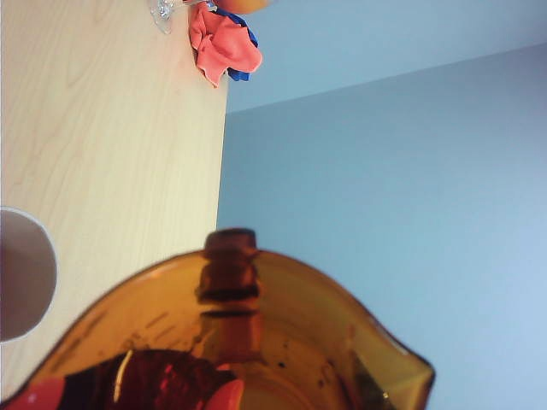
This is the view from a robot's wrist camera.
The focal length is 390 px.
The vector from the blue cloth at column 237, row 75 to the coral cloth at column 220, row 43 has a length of 4.1 inches.
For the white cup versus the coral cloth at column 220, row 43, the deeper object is the coral cloth.
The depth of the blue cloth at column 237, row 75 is 34.7 inches.
